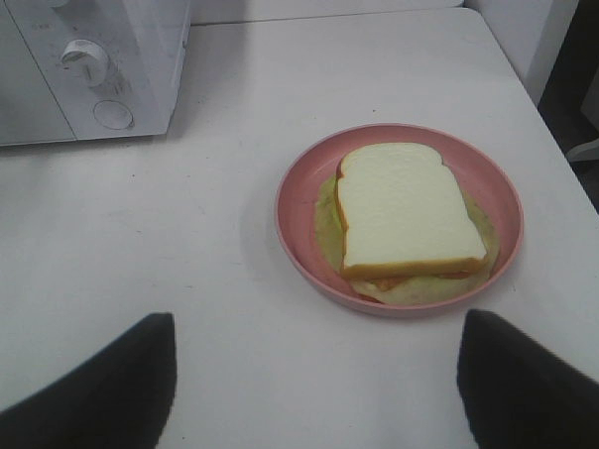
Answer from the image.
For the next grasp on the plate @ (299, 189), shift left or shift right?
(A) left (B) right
A
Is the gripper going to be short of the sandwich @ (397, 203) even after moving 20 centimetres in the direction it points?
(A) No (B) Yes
B
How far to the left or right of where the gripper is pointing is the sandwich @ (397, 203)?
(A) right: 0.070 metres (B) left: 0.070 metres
A
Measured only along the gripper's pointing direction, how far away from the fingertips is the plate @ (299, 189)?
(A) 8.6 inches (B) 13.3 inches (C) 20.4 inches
B
